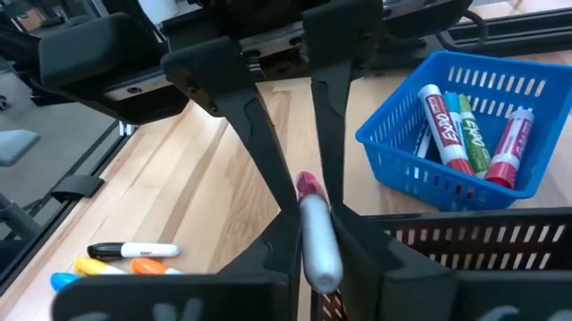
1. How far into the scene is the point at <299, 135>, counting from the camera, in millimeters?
It's roughly 323 millimeters from the lens.
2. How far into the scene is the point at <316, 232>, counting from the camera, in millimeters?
It's roughly 88 millimeters from the lens.
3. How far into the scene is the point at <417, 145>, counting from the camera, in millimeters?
It's roughly 255 millimeters from the lens.
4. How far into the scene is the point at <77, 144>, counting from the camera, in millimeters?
It's roughly 2022 millimeters from the lens.
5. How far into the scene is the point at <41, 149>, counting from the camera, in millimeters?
It's roughly 2067 millimeters from the lens.
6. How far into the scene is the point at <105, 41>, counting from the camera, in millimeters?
It's roughly 113 millimeters from the lens.
